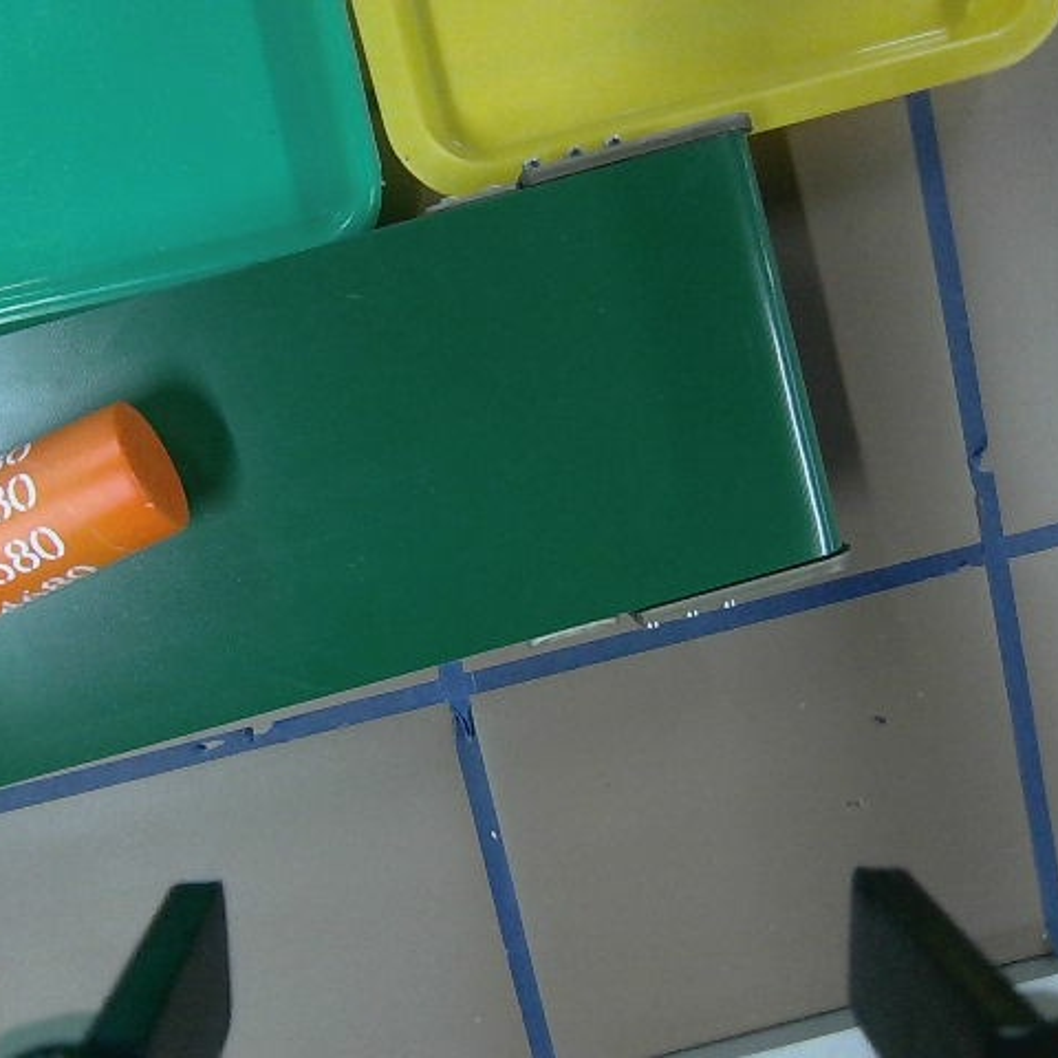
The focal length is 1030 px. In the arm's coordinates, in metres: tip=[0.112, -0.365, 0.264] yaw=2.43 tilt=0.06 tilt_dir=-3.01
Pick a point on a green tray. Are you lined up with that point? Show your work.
Green tray: at (474, 428)
Where the gripper would land: (471, 655)
Gap right in the picture ≈ 0.002 m
Gap up in the picture ≈ 0.079 m
Picture right, in the arm's axes = (cos(yaw), sin(yaw)) = (cos(2.43), sin(2.43)) = (-0.757, 0.653)
Picture up, in the arm's axes = (-sin(yaw), cos(yaw)) = (-0.653, -0.757)
Move = gap right × picture right + gap up × picture up = 0.002 × (-0.757, 0.653) + 0.079 × (-0.653, -0.757) = (-0.053, -0.058) m
New position = tip + move = (0.112, -0.365) + (-0.053, -0.058) = (0.059, -0.423) m
Distance to move = √((-0.053)² + (-0.058)²) = 0.079 m
Lined up (within 0.02 m)? 0.079 ≥ 0.02, so no
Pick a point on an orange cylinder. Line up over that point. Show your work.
Orange cylinder: at (82, 497)
Where the gripper would land: (471, 655)
Gap right in the picture ≈ -0.123 m
Gap up in the picture ≈ 0.059 m
Picture right, in the arm's axes = (cos(yaw), sin(yaw)) = (cos(2.43), sin(2.43)) = (-0.757, 0.653)
Picture up, in the arm's axes = (-sin(yaw), cos(yaw)) = (-0.653, -0.757)
Move = gap right × picture right + gap up × picture up = -0.123 × (-0.757, 0.653) + 0.059 × (-0.653, -0.757) = (0.055, -0.125) m
New position = tip + move = (0.112, -0.365) + (0.055, -0.125) = (0.167, -0.490) m
Distance to move = √(0.055² + (-0.125)²) = 0.137 m
Lined up before the move (within 0.02 m)? 0.137 ≥ 0.02, so no
